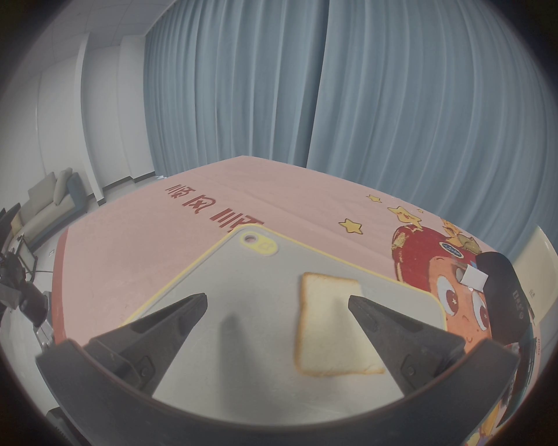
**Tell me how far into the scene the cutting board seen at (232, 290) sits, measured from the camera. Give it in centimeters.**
11.5 cm.

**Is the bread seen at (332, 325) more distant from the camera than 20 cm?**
Nope.

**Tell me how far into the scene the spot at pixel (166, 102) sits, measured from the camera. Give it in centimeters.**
127.6 cm.

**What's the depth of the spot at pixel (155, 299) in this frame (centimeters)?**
9.6 cm.

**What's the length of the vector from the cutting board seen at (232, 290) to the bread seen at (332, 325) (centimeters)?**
8.3 cm.

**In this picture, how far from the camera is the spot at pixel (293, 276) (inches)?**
5.2 in.

